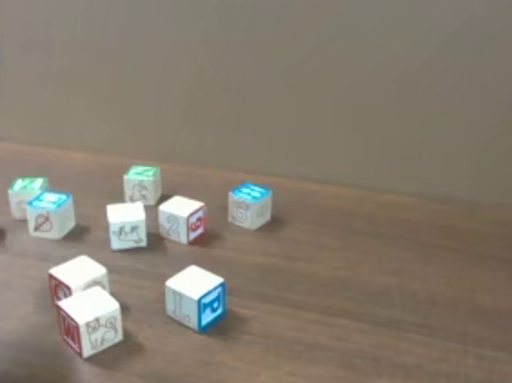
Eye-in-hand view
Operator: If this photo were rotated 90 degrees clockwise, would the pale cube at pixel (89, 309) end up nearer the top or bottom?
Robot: Top
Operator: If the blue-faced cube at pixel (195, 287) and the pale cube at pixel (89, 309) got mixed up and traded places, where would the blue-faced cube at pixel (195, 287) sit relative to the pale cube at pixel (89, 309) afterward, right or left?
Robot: Left
